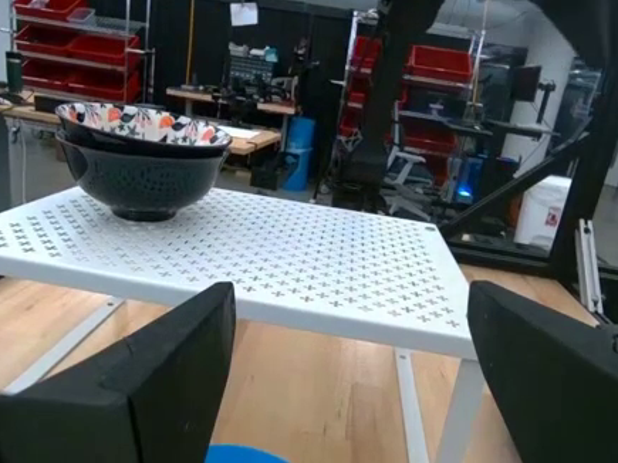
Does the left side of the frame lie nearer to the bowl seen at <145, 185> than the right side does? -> yes
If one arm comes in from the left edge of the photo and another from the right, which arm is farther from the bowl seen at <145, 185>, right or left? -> right
